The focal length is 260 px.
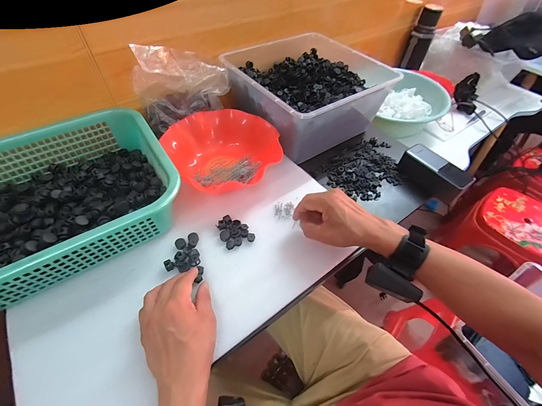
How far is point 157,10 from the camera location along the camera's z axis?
524mm

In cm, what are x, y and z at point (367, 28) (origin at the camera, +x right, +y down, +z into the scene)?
(37.5, -67.9, 100.5)

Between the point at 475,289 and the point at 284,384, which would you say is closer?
the point at 475,289

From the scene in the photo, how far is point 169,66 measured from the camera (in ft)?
1.764

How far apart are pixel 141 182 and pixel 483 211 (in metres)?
1.115

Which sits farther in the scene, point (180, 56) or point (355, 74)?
point (355, 74)

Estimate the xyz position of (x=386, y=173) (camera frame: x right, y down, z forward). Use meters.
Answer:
(0.252, -0.065, 0.564)

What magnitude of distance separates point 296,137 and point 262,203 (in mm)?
144

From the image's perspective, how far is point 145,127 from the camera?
0.467 metres

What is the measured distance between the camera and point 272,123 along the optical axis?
542mm

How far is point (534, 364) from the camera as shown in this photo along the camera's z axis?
0.302m

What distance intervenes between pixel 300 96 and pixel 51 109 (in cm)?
67.0

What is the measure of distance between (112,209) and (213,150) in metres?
0.250

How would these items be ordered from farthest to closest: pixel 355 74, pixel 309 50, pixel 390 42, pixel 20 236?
pixel 390 42 > pixel 309 50 > pixel 355 74 > pixel 20 236

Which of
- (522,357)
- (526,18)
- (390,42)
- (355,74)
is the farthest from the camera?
(390,42)

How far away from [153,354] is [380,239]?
32.1 cm

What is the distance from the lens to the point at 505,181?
1098 millimetres

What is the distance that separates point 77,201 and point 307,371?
490 mm

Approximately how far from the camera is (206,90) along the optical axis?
1.752ft

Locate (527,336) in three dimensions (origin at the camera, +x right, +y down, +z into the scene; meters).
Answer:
(0.290, 0.152, 0.293)

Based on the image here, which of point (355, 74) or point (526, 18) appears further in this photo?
point (526, 18)

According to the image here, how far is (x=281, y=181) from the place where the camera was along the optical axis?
53.0 cm

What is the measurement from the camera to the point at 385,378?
1.294ft
